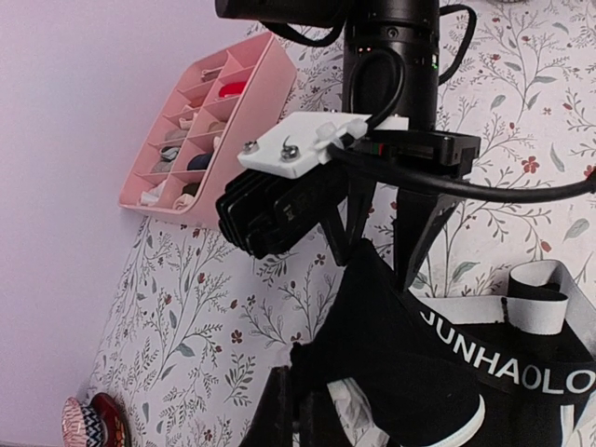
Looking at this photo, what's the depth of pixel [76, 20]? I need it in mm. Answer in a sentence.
Measured from the camera, pixel [76, 20] is 377 mm away.
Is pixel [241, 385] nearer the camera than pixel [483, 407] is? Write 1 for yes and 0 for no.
0
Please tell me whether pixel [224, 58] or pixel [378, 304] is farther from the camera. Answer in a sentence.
When pixel [224, 58] and pixel [378, 304] are compared by camera distance, the farther is pixel [224, 58].
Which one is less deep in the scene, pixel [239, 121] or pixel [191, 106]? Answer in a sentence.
In the comparison between pixel [239, 121] and pixel [191, 106], the closer to the camera is pixel [239, 121].
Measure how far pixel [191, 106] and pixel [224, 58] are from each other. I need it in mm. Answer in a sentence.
The straight-line distance between pixel [191, 106] and pixel [224, 58] is 110 mm.
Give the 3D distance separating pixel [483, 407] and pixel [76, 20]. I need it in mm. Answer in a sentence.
The straight-line distance between pixel [483, 407] and pixel [76, 20] is 711 mm.
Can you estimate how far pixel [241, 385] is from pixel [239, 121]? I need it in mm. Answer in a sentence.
Pixel [241, 385] lies at a distance from pixel [239, 121] of about 306 mm.
